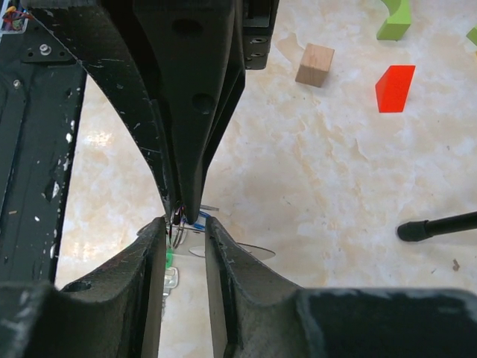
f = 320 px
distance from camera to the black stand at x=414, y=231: 28.9 centimeters.
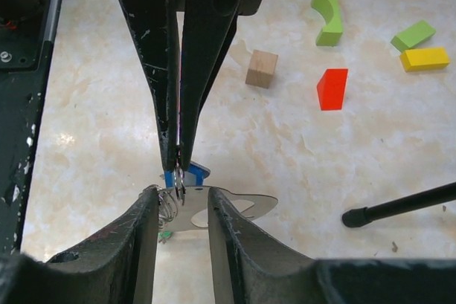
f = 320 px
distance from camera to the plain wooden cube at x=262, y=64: 37.3 centimeters.
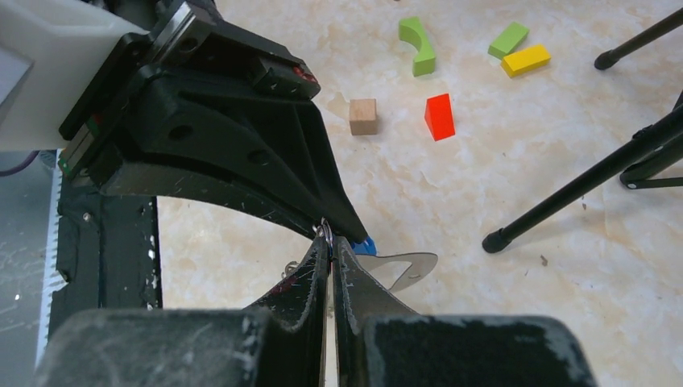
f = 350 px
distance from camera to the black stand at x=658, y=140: 20.9 centimeters.
